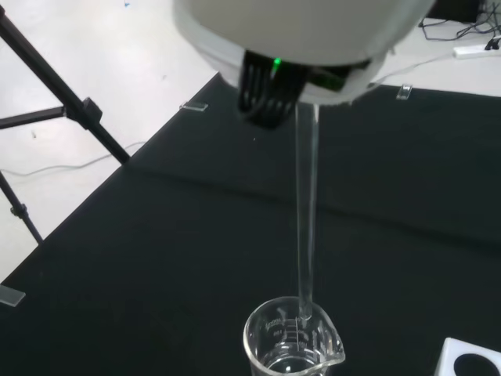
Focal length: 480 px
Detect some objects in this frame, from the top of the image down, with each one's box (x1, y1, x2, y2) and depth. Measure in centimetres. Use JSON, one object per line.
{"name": "black tripod", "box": [0, 5, 130, 244], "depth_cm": 67.5}
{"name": "white power strip", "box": [453, 44, 501, 60], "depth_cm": 240.8}
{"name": "glass beaker", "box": [243, 297, 345, 376], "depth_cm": 40.4}
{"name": "white holder with hole", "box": [434, 338, 501, 376], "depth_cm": 34.6}

